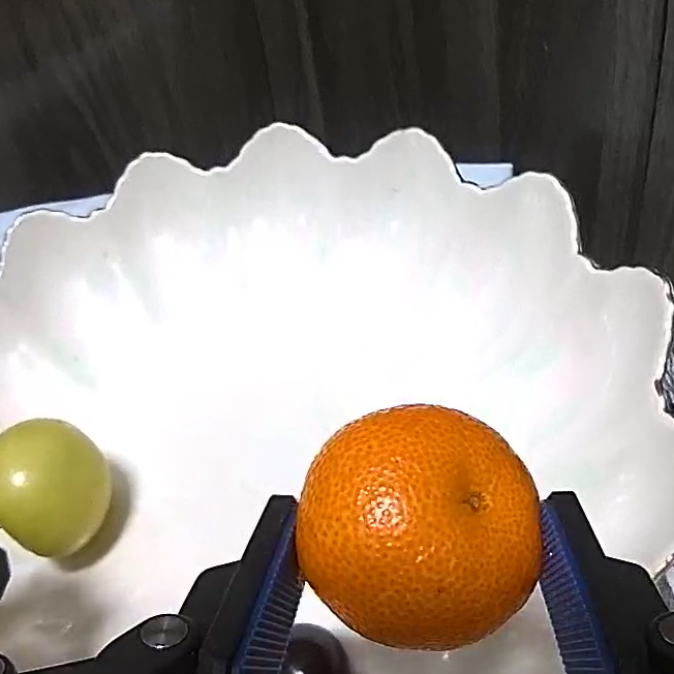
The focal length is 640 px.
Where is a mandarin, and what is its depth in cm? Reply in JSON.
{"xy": [420, 525], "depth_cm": 9.8}
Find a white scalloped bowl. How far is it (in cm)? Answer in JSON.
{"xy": [247, 272], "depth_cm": 27.1}
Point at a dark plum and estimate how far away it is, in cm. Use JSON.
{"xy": [314, 670], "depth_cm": 14.6}
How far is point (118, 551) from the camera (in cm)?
19.7
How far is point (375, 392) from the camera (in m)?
0.241
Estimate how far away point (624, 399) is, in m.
0.173
